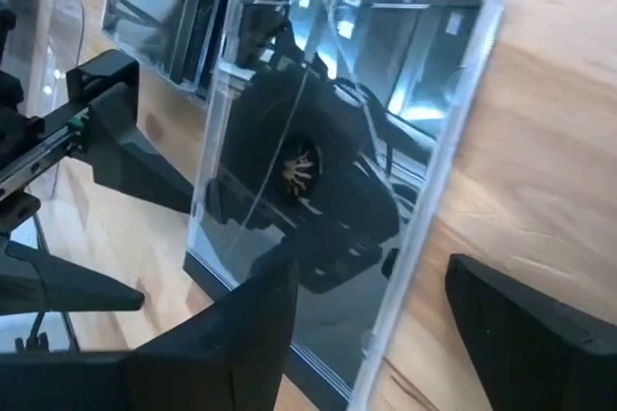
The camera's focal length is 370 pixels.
I need the offset from my fingertips to the case at (345, 74) along my own left/right, up/down and forward/back axes. Give it in centimeters. Roughly is fine. -> left by 1 centimeter, up by 5 centimeters, forward by 3 centimeters
